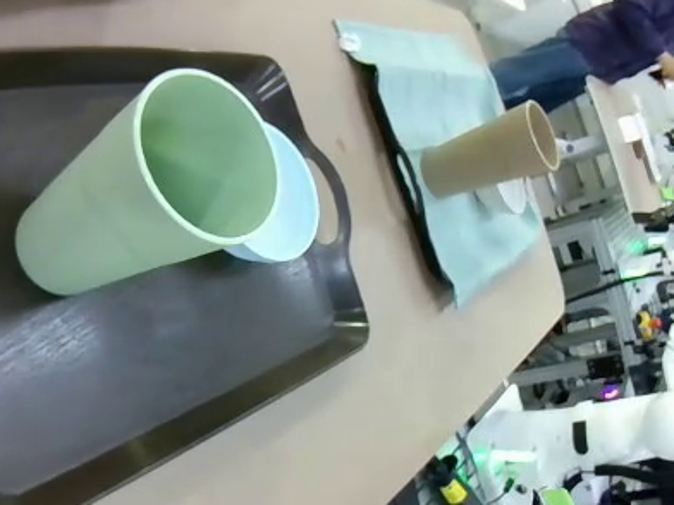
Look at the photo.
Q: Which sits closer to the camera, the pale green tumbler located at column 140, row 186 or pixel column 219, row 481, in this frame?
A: the pale green tumbler located at column 140, row 186
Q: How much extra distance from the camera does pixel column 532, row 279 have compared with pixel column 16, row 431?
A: approx. 69.9 centimetres
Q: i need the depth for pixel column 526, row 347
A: approx. 92.9 centimetres
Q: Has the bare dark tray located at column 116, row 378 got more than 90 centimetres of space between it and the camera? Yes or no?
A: no
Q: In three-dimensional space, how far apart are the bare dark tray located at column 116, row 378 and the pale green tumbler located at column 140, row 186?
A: approx. 18.4 centimetres
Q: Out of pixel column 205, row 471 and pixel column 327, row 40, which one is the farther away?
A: pixel column 327, row 40
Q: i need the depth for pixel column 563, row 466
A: approx. 95.9 centimetres
